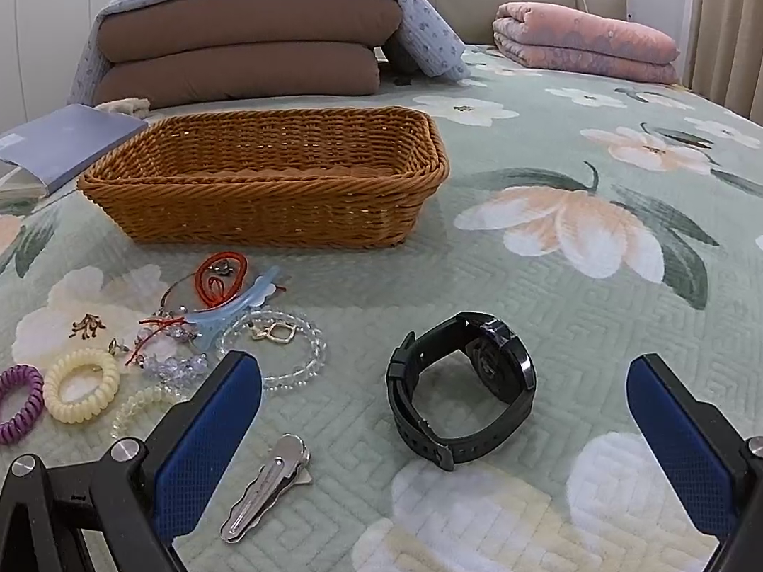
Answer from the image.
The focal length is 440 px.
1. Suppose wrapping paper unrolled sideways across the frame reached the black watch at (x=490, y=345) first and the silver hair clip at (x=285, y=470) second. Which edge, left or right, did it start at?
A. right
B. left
A
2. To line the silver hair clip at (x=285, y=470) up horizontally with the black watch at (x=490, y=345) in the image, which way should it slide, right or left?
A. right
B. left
A
